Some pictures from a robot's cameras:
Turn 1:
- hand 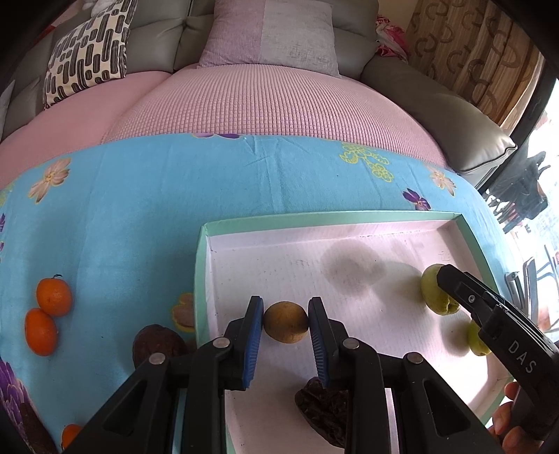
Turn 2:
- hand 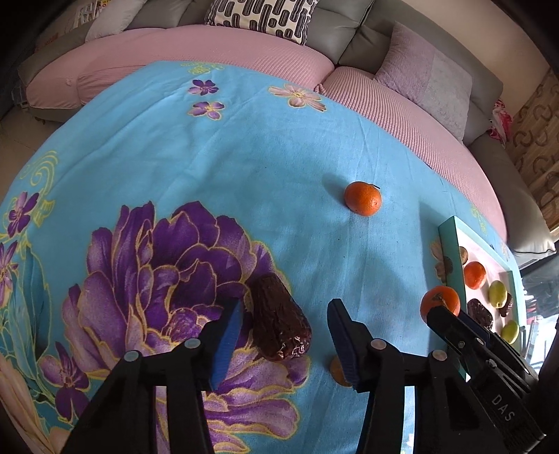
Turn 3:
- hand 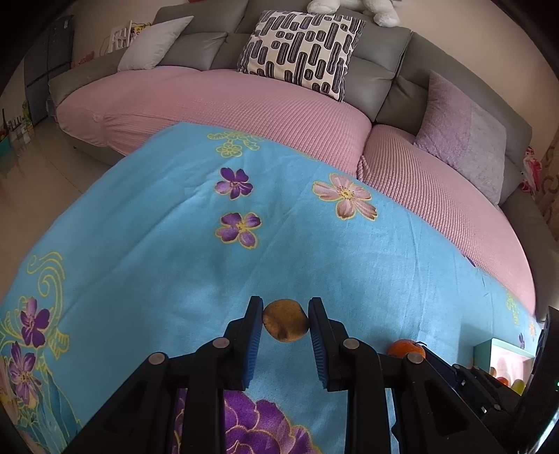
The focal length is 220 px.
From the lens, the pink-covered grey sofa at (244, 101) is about 39 cm away.
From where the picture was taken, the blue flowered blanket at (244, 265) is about 17 cm away.
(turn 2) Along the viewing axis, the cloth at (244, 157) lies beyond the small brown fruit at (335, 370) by 6 cm.
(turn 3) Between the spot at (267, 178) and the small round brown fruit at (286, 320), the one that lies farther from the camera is the spot at (267, 178).
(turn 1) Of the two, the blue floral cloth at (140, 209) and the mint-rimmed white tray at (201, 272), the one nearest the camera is the mint-rimmed white tray.
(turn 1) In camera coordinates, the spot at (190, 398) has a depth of 5 cm.
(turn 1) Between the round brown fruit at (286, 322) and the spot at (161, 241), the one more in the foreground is the round brown fruit at (286, 322).
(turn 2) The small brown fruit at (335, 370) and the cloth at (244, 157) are 19 cm apart.
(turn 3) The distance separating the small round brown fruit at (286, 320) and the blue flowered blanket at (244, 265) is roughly 8 cm.
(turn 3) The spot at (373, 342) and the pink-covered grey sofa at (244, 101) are 49 cm apart.
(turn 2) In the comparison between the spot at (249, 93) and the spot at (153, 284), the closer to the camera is the spot at (153, 284).
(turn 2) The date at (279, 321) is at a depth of 11 cm.
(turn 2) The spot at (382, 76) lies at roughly 47 cm from the camera.
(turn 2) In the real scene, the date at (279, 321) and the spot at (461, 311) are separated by 15 cm, point to point.
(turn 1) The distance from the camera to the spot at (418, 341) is 14 cm.
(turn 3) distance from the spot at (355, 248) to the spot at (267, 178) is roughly 13 cm
